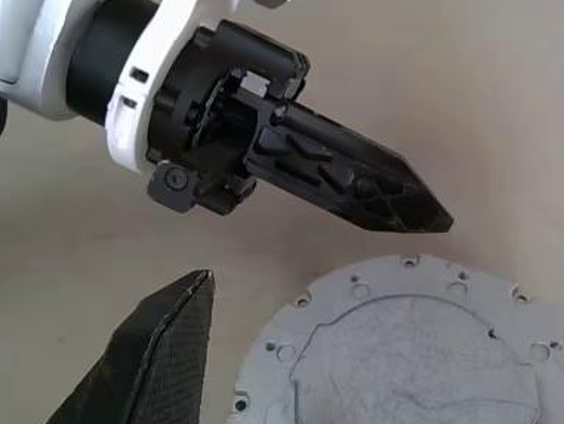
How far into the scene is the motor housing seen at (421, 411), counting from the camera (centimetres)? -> 15.6
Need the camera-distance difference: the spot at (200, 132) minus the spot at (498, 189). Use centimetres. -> -7.6
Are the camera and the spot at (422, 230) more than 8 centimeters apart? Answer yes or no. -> yes
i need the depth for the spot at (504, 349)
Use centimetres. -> 16.4
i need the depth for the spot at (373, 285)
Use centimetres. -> 18.0
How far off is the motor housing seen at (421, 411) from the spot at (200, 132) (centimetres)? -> 10.6
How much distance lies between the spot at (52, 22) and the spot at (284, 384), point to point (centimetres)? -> 12.9
